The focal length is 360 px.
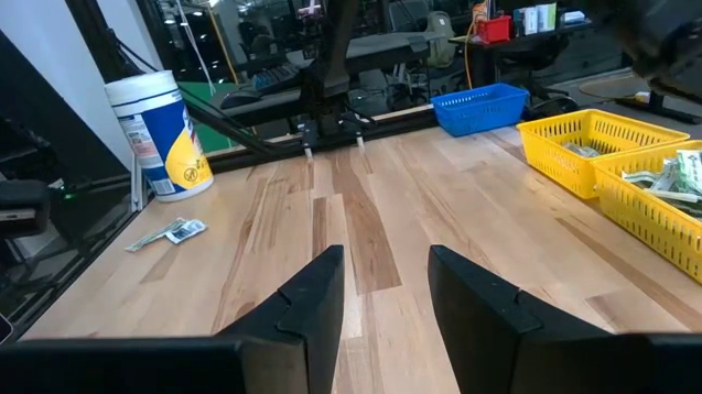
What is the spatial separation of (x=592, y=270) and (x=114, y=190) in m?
0.82

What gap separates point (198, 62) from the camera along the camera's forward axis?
292.6 cm

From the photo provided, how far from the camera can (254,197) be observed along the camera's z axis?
595mm

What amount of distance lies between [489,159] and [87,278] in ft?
1.93

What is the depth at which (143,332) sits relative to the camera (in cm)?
35.0

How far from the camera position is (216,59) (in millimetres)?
3012

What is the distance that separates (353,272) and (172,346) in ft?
1.12

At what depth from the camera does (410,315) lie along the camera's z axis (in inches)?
11.86

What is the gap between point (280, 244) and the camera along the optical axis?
44.6 centimetres

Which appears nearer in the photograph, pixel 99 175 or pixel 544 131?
pixel 544 131

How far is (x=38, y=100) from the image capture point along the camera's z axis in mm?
1036

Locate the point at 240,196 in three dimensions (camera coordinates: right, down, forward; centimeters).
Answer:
(-18.6, -0.1, 61.1)

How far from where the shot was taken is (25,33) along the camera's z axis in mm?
1734

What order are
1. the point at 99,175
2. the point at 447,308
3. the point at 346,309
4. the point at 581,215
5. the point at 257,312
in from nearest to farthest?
the point at 257,312
the point at 447,308
the point at 346,309
the point at 581,215
the point at 99,175

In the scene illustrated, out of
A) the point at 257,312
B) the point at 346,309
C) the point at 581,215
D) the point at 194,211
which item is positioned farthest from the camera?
the point at 194,211

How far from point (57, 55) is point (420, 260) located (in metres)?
2.32

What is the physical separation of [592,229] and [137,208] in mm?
694

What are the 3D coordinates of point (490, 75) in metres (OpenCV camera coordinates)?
(1.086, -0.944, 2.733)

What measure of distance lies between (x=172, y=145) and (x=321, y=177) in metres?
0.26

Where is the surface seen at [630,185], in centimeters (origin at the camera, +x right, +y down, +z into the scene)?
(24.8, -1.0, 30.7)

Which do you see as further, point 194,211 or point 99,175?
point 99,175

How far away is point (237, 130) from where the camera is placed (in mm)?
722

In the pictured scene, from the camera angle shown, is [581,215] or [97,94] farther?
[97,94]
